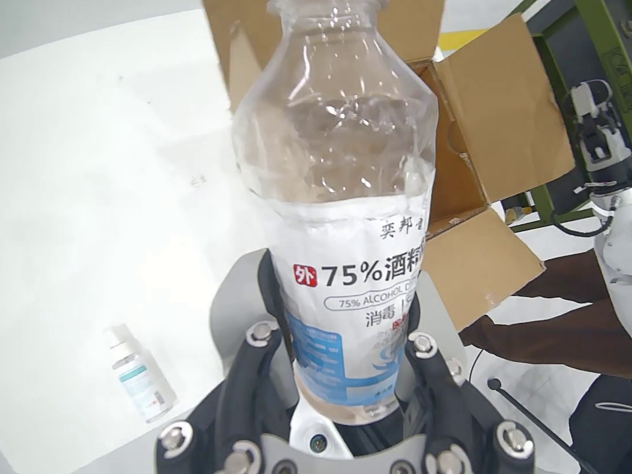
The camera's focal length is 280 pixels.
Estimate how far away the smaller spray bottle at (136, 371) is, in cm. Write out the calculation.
True size ≈ 14.6 cm
Opposite edges: (108, 328), (164, 414)
Size in pixels = √((164 − 108)² + (414 − 328)²) = 103 px
Depth = focal length × true size / size in pixels = 280 × 14.6 / 103 = 39.7 cm
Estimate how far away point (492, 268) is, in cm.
36.9
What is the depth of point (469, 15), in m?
1.518
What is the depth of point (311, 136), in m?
0.070
